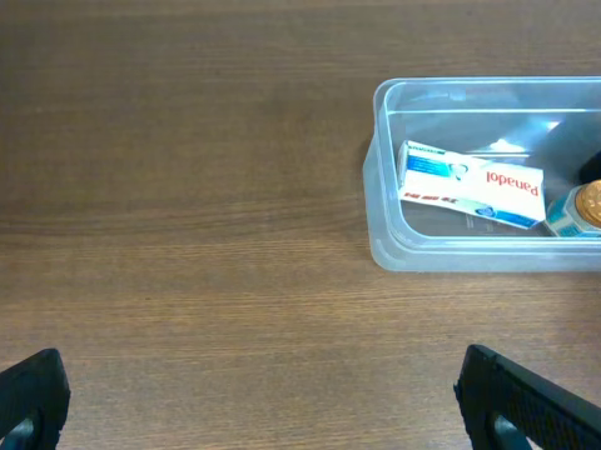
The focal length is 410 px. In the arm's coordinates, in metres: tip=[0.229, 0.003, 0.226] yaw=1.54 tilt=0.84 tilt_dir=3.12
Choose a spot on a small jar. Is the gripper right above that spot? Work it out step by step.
Small jar: at (592, 211)
Where the gripper would land: (266, 385)
Offset right in the picture ≈ 0.252 m
Offset up in the picture ≈ 0.127 m
Picture right, in the arm's axes = (cos(yaw), sin(yaw)) = (cos(1.54), sin(1.54)) = (0.031, 1.000)
Picture up, in the arm's axes = (-sin(yaw), cos(yaw)) = (-1.000, 0.031)
Move = offset right × picture right + offset up × picture up = 0.252 × (0.031, 1.000) + 0.127 × (-1.000, 0.031) = (-0.119, 0.256) m
Target = tip + move = (0.229, 0.003) + (-0.119, 0.256) = (0.110, 0.259) m
Distance to move = √((-0.119)² + 0.256²) = 0.282 m
Lined up (within 0.02 m)? 0.282 ≥ 0.02, so no
